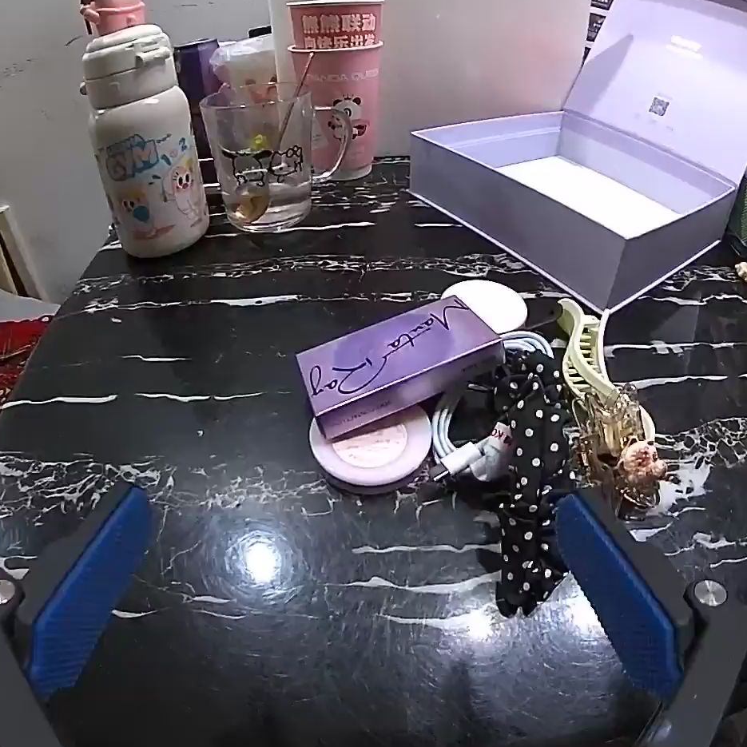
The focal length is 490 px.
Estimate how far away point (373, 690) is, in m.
0.14
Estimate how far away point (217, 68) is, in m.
0.47
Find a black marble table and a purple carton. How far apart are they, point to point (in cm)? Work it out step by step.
Black marble table: pixel (272, 605), depth ≈ 17.0 cm
Purple carton: pixel (396, 365), depth ≈ 21.7 cm
Difference across the image ≈ 10.5 cm
Depth difference = 21.7 − 17.0 = 4.7 cm
Total distance = √(difference across the image² + depth difference²) = √(10.5² + 4.7²) = 11.5 cm
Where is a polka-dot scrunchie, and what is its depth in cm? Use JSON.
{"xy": [528, 445], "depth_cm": 17.1}
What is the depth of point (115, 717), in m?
0.13
